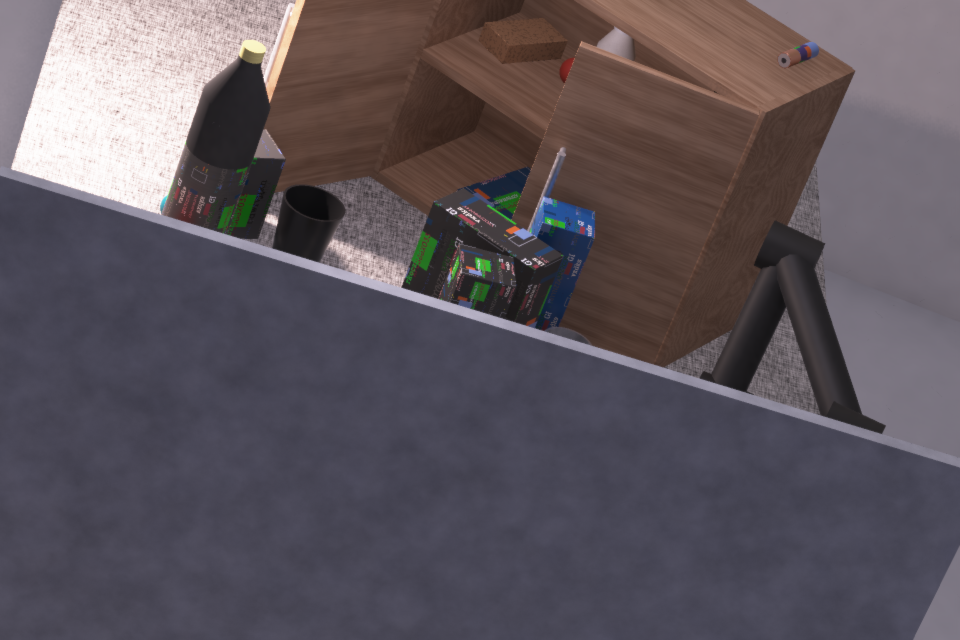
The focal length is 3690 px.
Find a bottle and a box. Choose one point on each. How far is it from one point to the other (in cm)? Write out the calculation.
Bottle: at (221, 144), depth ≈ 460.7 cm
Box: at (522, 40), depth ≈ 497.9 cm
Offset across the image ≈ 41.2 cm
Depth offset = 497.9 − 460.7 = 37.2 cm
Distance = √(offset across the image² + depth offset²) = √(41.2² + 37.2²) = 55.5 cm
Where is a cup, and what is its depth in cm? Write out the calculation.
Location: (307, 221)
Opposite edges: (279, 213), (335, 230)
Size in pixels = √((335 − 279)² + (230 − 213)²) = 59 px
Actual size ≈ 7.4 cm
Depth = focal length × actual size / size in pixels = 3690 × 7.4 / 59 = 462.8 cm
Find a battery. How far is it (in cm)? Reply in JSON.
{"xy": [798, 55], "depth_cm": 477.8}
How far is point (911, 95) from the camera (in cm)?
698.5
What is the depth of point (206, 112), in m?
4.599
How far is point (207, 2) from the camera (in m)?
5.305
